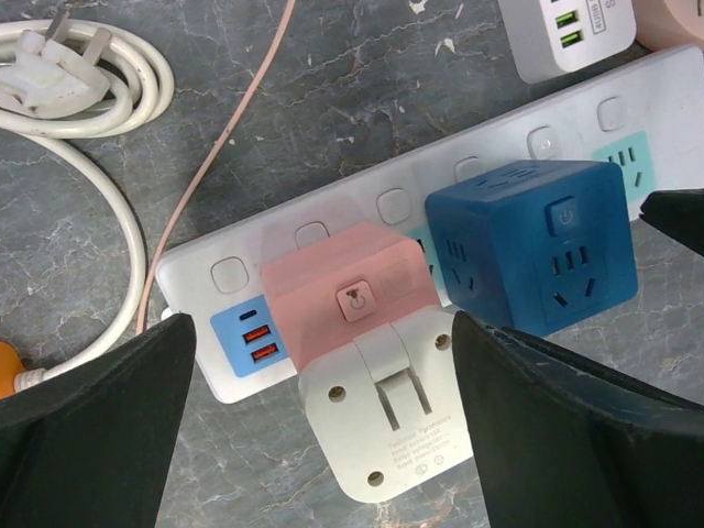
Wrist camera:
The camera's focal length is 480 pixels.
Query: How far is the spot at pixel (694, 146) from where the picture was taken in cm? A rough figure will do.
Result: 27
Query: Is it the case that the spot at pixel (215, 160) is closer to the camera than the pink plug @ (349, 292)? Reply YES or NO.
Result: NO
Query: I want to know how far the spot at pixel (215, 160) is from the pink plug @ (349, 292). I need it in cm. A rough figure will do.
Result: 11
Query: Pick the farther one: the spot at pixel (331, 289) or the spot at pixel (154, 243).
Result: spot at pixel (154, 243)
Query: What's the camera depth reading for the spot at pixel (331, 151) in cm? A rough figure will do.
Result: 25
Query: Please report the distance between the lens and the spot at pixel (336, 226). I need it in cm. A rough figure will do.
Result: 22
